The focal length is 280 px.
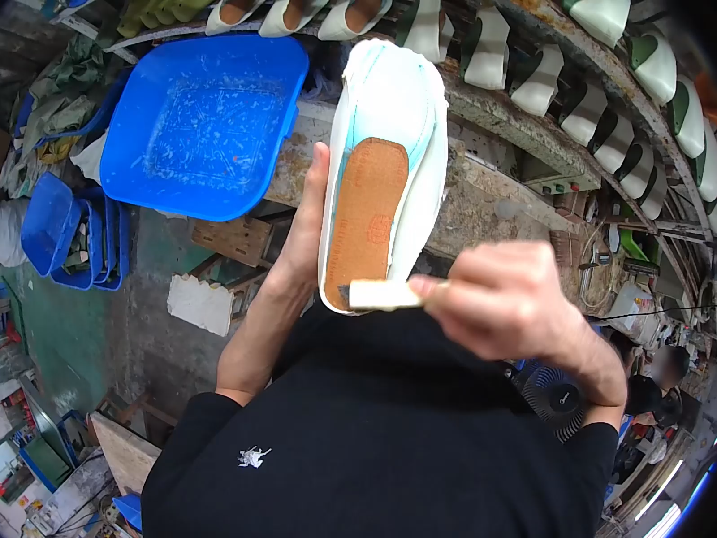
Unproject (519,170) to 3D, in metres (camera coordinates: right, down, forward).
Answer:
(0.531, -0.317, 0.747)

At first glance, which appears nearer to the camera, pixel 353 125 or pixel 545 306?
pixel 545 306

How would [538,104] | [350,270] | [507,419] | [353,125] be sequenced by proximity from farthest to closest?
[538,104], [507,419], [350,270], [353,125]

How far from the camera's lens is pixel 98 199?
3.660ft

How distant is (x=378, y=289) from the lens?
0.214m

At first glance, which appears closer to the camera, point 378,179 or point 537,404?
point 378,179

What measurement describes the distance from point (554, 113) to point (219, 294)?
4.052 feet

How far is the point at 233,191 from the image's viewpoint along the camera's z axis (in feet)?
2.264

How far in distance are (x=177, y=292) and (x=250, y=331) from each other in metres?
0.948

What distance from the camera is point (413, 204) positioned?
225mm

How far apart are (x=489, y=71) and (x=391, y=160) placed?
0.373 m

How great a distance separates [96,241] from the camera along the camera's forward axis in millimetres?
990

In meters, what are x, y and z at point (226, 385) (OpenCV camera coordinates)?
(-0.183, 0.166, 0.334)

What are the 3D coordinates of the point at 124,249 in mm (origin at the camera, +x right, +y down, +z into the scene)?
(-1446, -126, 1254)

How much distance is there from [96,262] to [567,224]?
220.0 centimetres

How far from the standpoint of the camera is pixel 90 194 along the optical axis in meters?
1.124

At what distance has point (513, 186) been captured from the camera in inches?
29.78

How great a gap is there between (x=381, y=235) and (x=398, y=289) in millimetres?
45

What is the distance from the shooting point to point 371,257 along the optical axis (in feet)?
0.735

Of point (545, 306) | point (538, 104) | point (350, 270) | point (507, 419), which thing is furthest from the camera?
point (538, 104)

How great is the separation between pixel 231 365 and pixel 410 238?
0.281m

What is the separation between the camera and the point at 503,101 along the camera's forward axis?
1.476 ft
